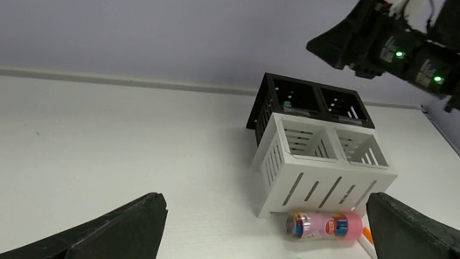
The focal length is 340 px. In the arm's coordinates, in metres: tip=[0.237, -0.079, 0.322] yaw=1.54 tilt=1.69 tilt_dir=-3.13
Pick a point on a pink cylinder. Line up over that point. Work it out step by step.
Pink cylinder: pixel (324, 225)
Where the gripper would land: below the picture
Offset right in the picture ≈ 0.171 m
Offset up in the picture ≈ 0.214 m
Picture right, in the arm's axes = (cos(yaw), sin(yaw)) = (cos(1.54), sin(1.54)) = (0.031, 1.000)
Picture up, in the arm's axes = (-sin(yaw), cos(yaw)) = (-1.000, 0.031)
Move = offset right × picture right + offset up × picture up = 0.171 × (0.031, 1.000) + 0.214 × (-1.000, 0.031) = (-0.209, 0.178) m
Goal = tip + move = (0.237, -0.079) + (-0.209, 0.178) = (0.028, 0.099) m
Length of the move = √((-0.209)² + 0.178²) = 0.275 m
Lined up to begin with (within 0.02 m)? 0.275 ≥ 0.02, so no
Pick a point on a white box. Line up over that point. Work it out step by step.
White box: pixel (324, 166)
Where the gripper would land: below the picture
Offset right in the picture ≈ 0.135 m
Offset up in the picture ≈ 0.242 m
Picture right, in the arm's axes = (cos(yaw), sin(yaw)) = (cos(1.54), sin(1.54)) = (0.031, 1.000)
Picture up, in the arm's axes = (-sin(yaw), cos(yaw)) = (-1.000, 0.031)
Move = offset right × picture right + offset up × picture up = 0.135 × (0.031, 1.000) + 0.242 × (-1.000, 0.031) = (-0.238, 0.143) m
Goal = tip + move = (0.237, -0.079) + (-0.238, 0.143) = (-0.001, 0.064) m
Length of the move = √((-0.238)² + 0.143²) = 0.278 m
Lined up to begin with (within 0.02 m)? 0.278 ≥ 0.02, so no
